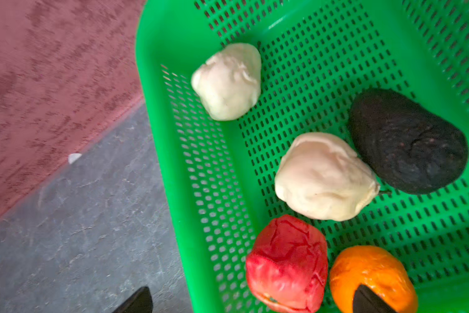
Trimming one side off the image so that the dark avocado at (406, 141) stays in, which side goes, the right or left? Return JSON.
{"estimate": "left"}
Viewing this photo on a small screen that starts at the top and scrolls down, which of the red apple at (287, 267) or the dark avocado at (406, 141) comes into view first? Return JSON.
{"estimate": "the dark avocado"}
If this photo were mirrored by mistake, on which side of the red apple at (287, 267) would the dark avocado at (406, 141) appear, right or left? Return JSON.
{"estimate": "left"}
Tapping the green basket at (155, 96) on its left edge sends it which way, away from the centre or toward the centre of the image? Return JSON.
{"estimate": "toward the centre"}
